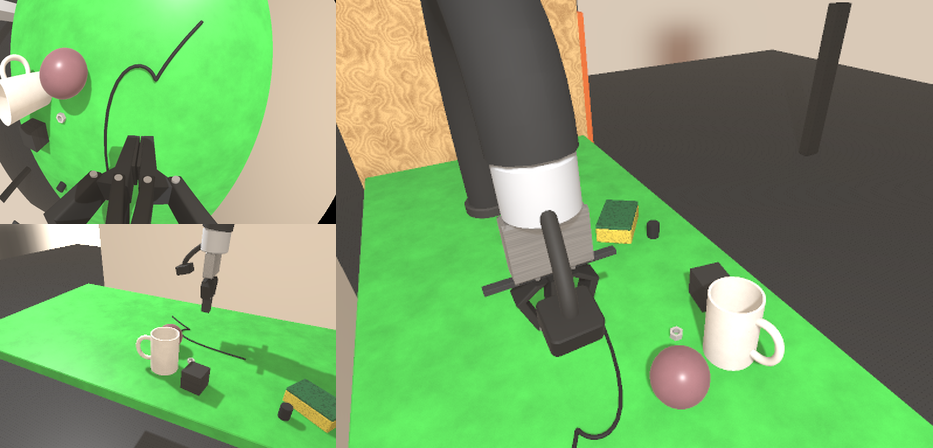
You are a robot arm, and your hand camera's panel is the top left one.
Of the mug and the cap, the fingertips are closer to the mug.
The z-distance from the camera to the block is 6.3 in.
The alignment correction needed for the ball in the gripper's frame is 3.3 in left and 2.5 in up.
